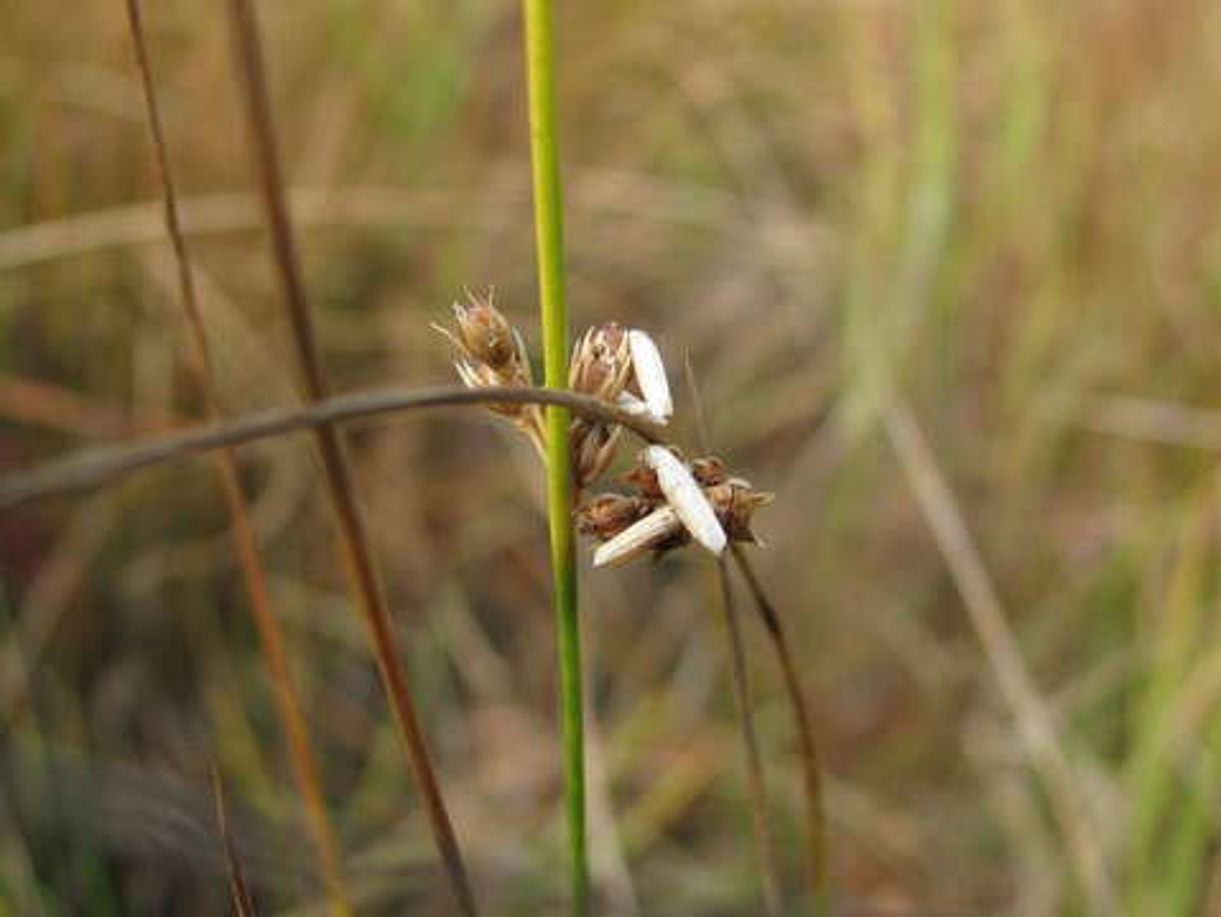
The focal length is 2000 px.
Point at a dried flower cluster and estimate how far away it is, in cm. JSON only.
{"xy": [595, 441], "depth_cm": 10.7}
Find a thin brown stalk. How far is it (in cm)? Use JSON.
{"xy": [801, 727], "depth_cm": 12.3}
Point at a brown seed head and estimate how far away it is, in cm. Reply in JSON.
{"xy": [600, 362], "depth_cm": 11.1}
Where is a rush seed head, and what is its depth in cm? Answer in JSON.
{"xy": [493, 360], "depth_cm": 10.7}
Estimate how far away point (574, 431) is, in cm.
10.7
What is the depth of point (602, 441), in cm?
10.7
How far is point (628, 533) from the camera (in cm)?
10.9
